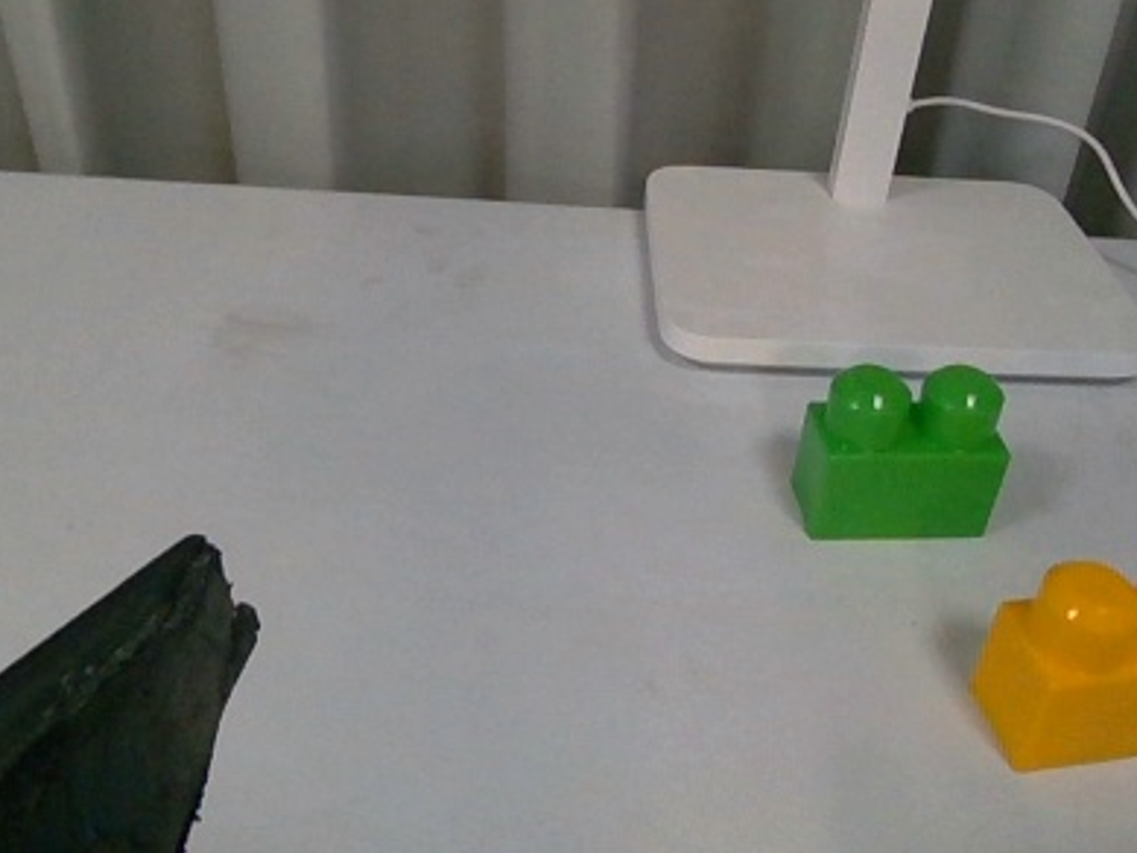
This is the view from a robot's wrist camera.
After img = np.flipud(img), which side of the green brick near [907, 463] is the yellow block near [1091, 670] on, right or left? right
In a left-right mirrored copy of the photo, which side of the green brick near [907, 463] is the yellow block near [1091, 670] on, right or left? left
Which of the yellow block near [1091, 670] or the green brick near [907, 463] survives longer if the picture is cropped upward from its bottom? the green brick
